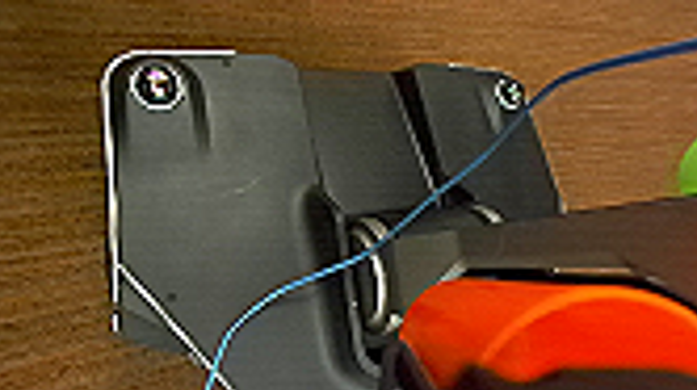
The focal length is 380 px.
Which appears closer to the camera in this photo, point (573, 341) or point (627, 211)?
point (573, 341)

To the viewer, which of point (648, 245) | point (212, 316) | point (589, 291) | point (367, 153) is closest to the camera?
point (589, 291)

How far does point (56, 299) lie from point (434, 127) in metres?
0.600

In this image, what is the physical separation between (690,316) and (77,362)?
68.4 cm

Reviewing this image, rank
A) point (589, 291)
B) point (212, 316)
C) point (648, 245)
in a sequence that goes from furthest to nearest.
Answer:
1. point (212, 316)
2. point (648, 245)
3. point (589, 291)

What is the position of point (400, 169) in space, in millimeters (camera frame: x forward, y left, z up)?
(569, -79, 38)

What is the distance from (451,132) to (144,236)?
1.454 feet

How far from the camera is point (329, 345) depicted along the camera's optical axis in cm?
40.9

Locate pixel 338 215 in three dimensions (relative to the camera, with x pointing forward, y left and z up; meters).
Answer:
(0.414, 0.011, -0.023)

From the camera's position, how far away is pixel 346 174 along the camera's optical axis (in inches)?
20.82

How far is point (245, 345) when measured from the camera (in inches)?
15.25

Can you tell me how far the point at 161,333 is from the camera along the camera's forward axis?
0.378 m

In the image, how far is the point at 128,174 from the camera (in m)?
0.402

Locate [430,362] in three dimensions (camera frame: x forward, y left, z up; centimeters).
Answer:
(13.0, -2.8, -5.7)

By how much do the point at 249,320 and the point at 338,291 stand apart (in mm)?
96

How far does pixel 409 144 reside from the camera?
594 mm

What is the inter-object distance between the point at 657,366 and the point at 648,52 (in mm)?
189

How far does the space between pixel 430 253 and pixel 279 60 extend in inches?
13.09

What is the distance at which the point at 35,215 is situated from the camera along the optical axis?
0.511m

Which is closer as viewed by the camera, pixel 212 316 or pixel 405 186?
pixel 212 316

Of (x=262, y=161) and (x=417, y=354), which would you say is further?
(x=262, y=161)

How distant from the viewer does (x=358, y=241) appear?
0.393 m

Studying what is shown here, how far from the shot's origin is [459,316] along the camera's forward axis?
0.444 ft
